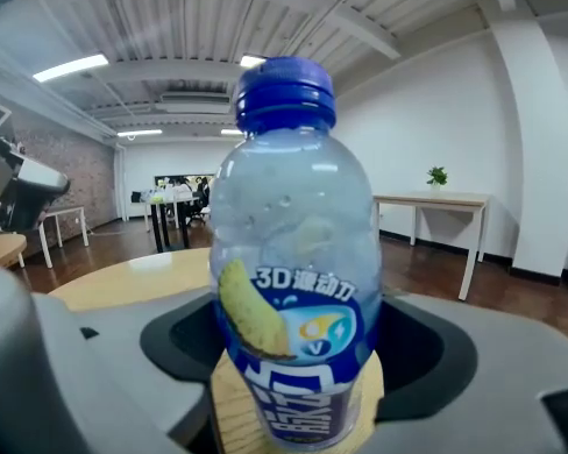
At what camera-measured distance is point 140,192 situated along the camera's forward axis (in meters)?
1.714

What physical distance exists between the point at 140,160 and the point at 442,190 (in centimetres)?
606.7

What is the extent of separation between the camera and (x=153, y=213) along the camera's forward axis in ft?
6.325

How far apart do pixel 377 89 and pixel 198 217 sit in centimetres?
452.4

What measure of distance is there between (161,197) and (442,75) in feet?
11.209

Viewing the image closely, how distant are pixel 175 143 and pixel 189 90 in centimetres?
176.6

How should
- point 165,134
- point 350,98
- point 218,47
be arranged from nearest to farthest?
point 218,47, point 350,98, point 165,134

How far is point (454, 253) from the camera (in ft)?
4.771

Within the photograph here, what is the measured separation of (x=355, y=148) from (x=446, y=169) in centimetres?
145.6

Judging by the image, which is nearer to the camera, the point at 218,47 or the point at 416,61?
the point at 416,61

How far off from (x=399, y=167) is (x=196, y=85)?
11.945ft

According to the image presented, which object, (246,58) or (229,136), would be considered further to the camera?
(229,136)

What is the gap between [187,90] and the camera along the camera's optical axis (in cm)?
254.8

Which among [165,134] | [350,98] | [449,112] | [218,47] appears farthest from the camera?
[165,134]

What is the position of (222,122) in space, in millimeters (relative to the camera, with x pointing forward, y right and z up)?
(3995, -1642, 2637)

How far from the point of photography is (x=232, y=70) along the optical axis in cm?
197.8

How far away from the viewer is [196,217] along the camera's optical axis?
13.480 ft

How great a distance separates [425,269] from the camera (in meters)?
1.332

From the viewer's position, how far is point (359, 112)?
2246mm

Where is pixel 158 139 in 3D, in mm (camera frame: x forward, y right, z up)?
(3619, -3181, 2069)

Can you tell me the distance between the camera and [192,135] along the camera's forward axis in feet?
12.662

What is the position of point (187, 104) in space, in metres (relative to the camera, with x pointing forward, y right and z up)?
(2.540, -1.793, 2.131)

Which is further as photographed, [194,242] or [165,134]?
[165,134]
